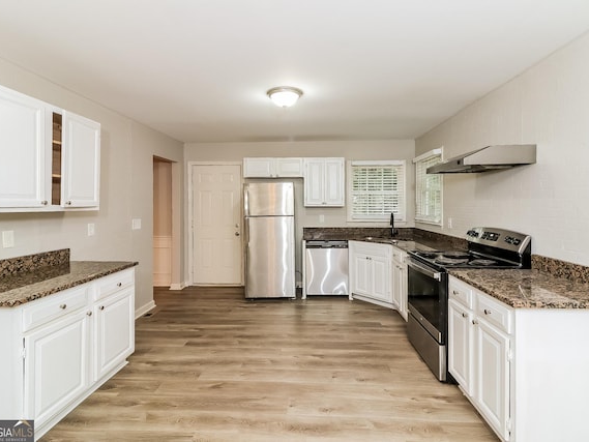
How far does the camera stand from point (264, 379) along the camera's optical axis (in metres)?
2.55

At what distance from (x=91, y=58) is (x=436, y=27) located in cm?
233

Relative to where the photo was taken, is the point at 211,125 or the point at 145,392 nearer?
the point at 145,392

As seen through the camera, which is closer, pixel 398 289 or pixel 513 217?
pixel 513 217

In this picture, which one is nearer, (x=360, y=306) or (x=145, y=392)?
(x=145, y=392)

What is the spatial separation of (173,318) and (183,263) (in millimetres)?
1571

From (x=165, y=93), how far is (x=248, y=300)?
292 cm

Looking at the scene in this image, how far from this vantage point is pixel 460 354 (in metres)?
2.25

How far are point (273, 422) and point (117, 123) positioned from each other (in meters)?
3.37

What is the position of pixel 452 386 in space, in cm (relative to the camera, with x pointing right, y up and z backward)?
(119, -124, -243)

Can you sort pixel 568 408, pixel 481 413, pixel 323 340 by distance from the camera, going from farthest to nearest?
pixel 323 340 > pixel 481 413 > pixel 568 408

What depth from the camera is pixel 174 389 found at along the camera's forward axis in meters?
2.42

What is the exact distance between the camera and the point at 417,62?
2410mm

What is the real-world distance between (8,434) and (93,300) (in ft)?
2.67

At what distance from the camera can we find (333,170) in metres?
5.00

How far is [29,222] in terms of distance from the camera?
2.56 meters

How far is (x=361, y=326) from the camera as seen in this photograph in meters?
3.63

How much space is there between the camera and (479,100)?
320cm

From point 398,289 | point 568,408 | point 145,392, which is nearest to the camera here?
point 568,408

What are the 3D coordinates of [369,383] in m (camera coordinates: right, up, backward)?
(0.57, -1.24, -2.48)

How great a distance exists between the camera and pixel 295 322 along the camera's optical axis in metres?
3.79

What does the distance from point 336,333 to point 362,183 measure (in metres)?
2.61

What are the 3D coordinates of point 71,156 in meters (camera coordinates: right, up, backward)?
(-1.71, 0.49, -2.54)
